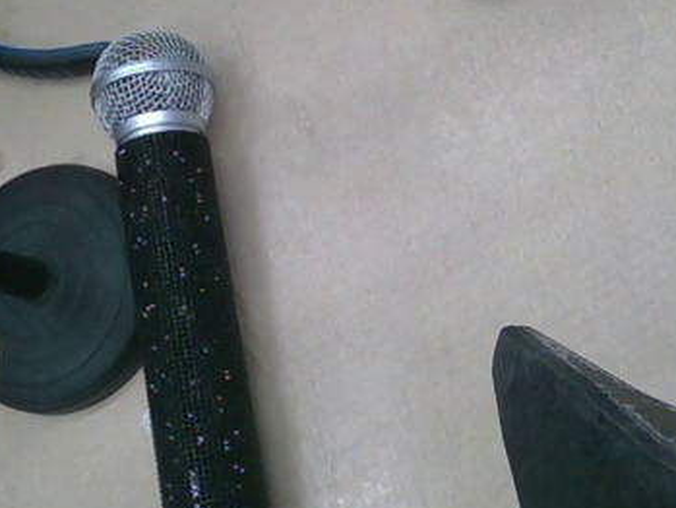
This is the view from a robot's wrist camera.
Query: Give the depth of pixel (671, 28) relative to the camera. (in cm) Roughly is fine. Just the number.
Result: 32
Query: Compared with pixel (545, 373), is the black-silver mic @ (190, 351) closer to the camera?
Result: No.
Query: Not the pixel distance, the real one: how far is pixel (671, 28) from pixel (86, 390) (cm)? Roughly is fine. Just the number.
Result: 27
Query: Please report the distance between the lens and pixel (92, 204). (in cm) Roughly is fine. Just the number.
Result: 35
Query: checking depth order, pixel (630, 439) or pixel (86, 390) nearer the camera?
Result: pixel (630, 439)
Query: What depth would a depth sensor at the camera report for pixel (150, 375) (cm)? Roughly is fine. Just the number.
Result: 31
